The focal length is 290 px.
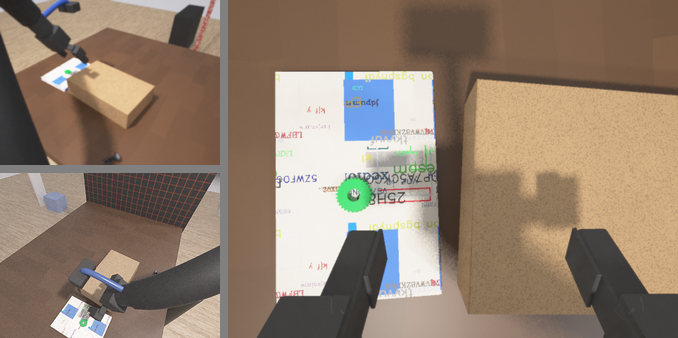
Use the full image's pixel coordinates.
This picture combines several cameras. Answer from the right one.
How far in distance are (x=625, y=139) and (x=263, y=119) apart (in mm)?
275

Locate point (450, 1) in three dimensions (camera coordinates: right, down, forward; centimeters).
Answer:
(-0.2, -14.8, 26.0)

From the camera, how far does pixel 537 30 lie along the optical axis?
267 mm

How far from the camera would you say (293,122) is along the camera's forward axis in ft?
0.752

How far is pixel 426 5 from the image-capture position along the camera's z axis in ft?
0.845

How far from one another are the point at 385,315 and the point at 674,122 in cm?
26.1

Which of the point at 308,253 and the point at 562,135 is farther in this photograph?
the point at 308,253

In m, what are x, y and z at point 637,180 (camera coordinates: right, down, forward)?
(0.126, 0.007, 0.201)

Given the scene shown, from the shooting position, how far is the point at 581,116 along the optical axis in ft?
0.655

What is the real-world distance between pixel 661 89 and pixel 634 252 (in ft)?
0.558

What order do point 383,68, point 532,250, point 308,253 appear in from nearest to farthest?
1. point 532,250
2. point 308,253
3. point 383,68

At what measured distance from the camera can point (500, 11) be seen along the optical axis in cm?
26.4

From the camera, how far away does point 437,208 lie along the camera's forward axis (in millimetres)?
237

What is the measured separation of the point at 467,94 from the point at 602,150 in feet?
0.388

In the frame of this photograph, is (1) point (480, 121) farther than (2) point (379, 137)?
No

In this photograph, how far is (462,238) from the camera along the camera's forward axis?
8.87 inches

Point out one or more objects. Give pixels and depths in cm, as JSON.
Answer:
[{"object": "box", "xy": [559, 185], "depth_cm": 19.5}, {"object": "gear", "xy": [346, 192], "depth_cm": 22.3}, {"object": "book", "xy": [367, 147], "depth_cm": 23.4}]

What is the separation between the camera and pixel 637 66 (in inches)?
10.81
